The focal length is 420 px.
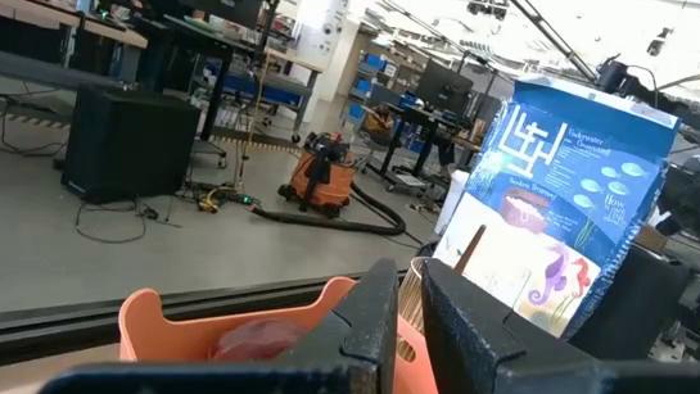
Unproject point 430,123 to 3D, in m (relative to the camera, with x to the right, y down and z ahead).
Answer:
(0.890, -0.799, 4.529)

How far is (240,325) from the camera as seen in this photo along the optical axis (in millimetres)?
318

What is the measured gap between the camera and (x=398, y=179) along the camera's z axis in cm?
478.1

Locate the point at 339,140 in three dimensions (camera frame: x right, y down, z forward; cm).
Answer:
(-7.6, -44.7, 332.5)

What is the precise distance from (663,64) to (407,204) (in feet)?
10.799

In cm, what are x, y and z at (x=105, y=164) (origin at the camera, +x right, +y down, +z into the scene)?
(-132.0, -17.3, 232.0)

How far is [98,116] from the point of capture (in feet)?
7.398

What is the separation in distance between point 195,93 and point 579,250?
3.740 m

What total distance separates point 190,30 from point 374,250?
198.7cm

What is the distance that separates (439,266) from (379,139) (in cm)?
513.2

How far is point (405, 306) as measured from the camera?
0.405 meters

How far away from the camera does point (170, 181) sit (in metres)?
2.754

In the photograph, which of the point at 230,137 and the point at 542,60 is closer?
the point at 230,137

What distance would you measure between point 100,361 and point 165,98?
2614mm

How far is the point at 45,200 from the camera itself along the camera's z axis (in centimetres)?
221.0

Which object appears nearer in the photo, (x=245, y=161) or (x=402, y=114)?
(x=245, y=161)

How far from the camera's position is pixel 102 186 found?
7.692 feet

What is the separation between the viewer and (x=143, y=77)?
2.940 m

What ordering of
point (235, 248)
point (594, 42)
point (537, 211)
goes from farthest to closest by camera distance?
point (594, 42) > point (235, 248) > point (537, 211)

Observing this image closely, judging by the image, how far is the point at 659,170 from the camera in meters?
0.426

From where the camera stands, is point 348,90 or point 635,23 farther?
point 348,90

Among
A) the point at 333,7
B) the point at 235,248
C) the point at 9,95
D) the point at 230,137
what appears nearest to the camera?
the point at 235,248

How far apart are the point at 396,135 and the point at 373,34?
1.906 m
